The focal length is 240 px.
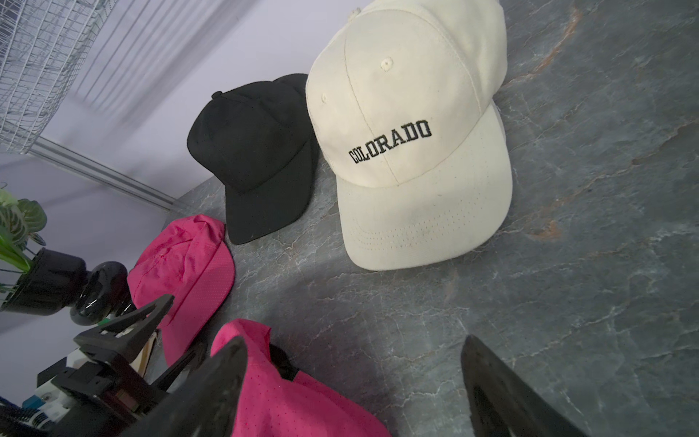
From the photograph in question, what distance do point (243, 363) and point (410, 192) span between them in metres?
0.179

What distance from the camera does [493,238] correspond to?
198mm

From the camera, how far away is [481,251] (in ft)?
0.653

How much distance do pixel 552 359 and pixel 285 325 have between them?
0.240 metres

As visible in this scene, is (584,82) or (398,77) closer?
(398,77)

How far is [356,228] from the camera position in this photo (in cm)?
26.0

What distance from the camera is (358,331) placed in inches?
9.01

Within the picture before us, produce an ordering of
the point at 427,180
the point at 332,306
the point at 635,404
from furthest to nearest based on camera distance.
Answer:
the point at 332,306, the point at 427,180, the point at 635,404

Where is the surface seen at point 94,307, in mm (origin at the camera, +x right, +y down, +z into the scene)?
(-426, 147, 407)

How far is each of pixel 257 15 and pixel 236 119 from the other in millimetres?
160

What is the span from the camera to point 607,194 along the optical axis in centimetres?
16.9

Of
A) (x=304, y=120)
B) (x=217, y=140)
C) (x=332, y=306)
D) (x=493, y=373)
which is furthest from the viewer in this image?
(x=304, y=120)

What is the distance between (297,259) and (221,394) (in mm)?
232

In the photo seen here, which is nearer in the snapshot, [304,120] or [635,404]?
[635,404]

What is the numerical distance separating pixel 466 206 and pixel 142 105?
0.618 m

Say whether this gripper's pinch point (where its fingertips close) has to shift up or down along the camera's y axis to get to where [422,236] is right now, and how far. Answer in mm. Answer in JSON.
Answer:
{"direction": "up", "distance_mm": 31}

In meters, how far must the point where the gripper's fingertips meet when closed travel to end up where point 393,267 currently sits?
0.126

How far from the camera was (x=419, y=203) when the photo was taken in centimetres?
22.0

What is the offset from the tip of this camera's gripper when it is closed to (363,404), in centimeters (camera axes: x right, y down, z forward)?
(1.0, 9.5, 10.4)

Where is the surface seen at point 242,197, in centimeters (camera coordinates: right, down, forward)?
(-17.1, -2.2, 38.5)

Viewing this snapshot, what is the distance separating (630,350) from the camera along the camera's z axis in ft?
0.445

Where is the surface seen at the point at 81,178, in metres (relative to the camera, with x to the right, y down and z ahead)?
(-0.665, -0.077, 0.603)

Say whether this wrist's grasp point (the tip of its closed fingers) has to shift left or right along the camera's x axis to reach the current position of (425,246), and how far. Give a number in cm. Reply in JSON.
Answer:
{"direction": "right", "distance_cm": 6.1}

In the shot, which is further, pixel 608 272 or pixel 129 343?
pixel 129 343

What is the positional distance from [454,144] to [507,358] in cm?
15.7

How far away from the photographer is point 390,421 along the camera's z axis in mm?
184

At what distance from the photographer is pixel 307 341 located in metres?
0.255
